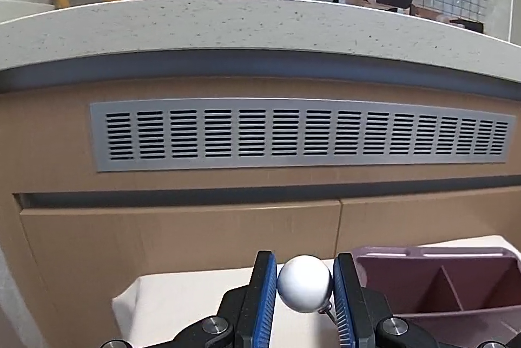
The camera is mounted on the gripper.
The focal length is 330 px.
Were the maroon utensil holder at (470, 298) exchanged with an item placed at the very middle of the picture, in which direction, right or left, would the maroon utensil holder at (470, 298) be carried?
left
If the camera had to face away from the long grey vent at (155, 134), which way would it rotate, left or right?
right
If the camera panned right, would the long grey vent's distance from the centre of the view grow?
yes
